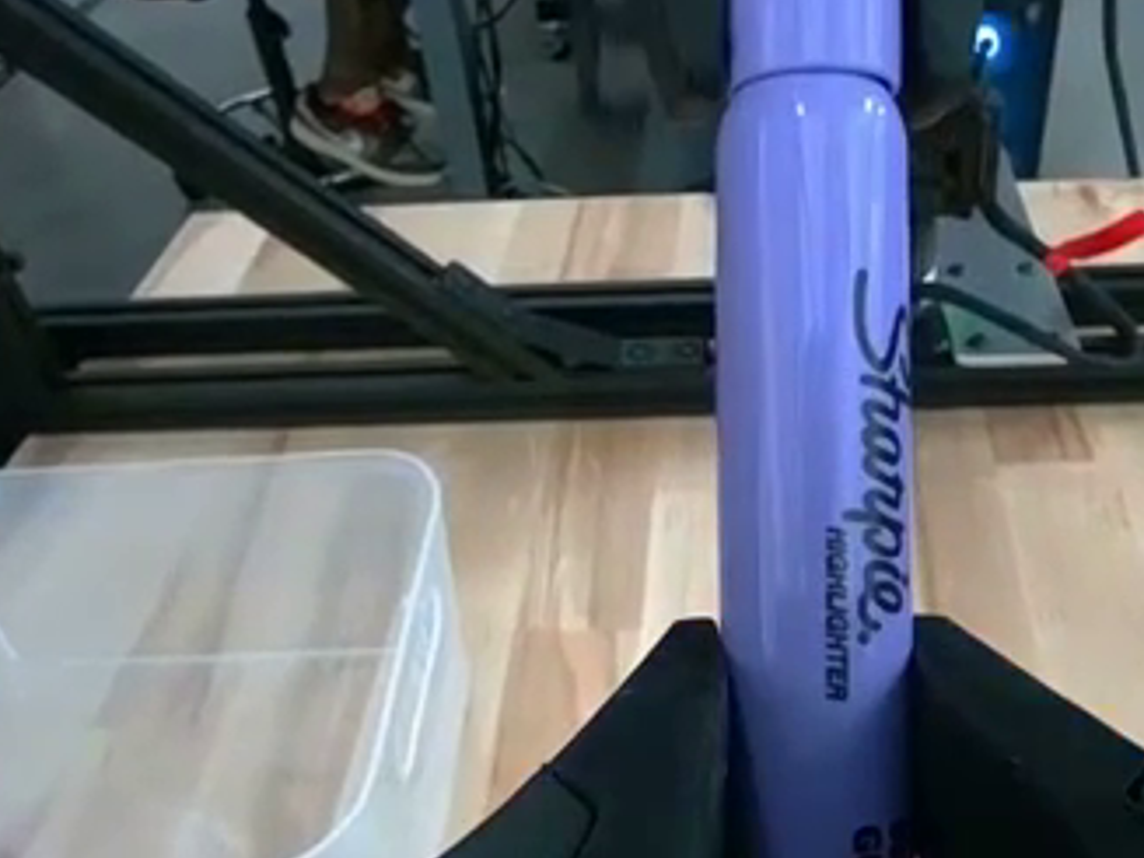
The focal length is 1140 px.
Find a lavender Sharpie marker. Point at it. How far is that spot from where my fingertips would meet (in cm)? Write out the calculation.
Where the fingertips would meet: at (837, 681), depth ≈ 10.9 cm
Lavender Sharpie marker: at (813, 148), depth ≈ 9.4 cm
Ahead = object depth − fingertip depth = 9.4 − 10.9 = -1.5 cm
Right of the fingertips ≈ -0.3 cm
Down from the fingertips ≈ -4.6 cm
Distance = √(ahead² + right² + down²) = √((-1.5)² + (-0.3)² + (-4.6)²) = 4.8 cm
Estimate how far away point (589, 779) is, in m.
0.073
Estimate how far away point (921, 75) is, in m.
0.101
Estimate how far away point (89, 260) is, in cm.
225.9
